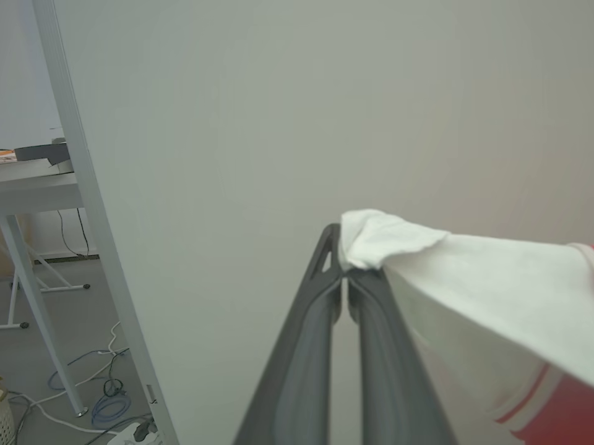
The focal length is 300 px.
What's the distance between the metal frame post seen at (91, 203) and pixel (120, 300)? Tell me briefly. They're about 0.128 m apart.
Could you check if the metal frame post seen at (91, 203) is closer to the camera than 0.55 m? Yes
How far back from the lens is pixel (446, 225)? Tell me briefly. Its depth is about 0.309 m.
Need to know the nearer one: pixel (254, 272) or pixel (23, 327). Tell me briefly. That's pixel (254, 272).
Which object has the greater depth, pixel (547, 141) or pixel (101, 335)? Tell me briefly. I'd go with pixel (101, 335).
